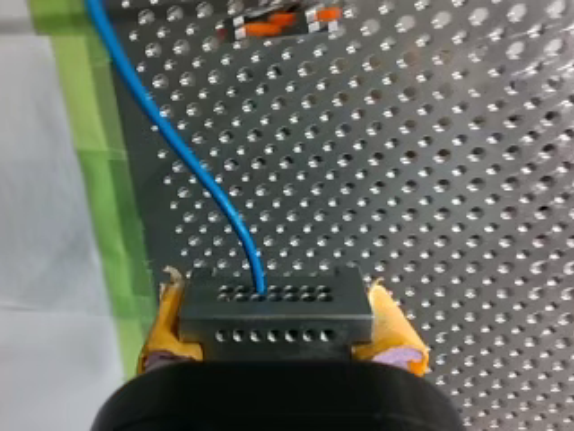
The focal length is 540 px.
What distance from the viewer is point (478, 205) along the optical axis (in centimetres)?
35.5

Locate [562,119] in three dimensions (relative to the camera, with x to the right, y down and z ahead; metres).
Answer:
(0.160, -0.056, 0.323)

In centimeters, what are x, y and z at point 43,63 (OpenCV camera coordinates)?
(-17.0, -10.6, 37.6)

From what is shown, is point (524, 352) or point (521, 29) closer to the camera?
point (521, 29)

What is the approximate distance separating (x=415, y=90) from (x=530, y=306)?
170 millimetres

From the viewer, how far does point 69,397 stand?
1.725 ft

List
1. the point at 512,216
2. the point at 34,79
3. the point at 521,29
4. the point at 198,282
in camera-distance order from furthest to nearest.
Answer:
the point at 34,79 → the point at 512,216 → the point at 521,29 → the point at 198,282

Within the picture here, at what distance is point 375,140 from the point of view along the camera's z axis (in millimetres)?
350

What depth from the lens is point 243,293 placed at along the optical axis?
12.5 centimetres

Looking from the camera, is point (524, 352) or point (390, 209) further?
point (524, 352)

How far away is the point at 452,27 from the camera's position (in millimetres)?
314

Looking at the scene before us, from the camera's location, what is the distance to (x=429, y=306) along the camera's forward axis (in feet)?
1.291

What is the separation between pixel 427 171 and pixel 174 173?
0.176m

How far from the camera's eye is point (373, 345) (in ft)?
0.393

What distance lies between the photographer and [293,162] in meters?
0.368

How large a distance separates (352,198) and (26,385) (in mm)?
396

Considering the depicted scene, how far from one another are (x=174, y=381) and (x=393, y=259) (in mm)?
312
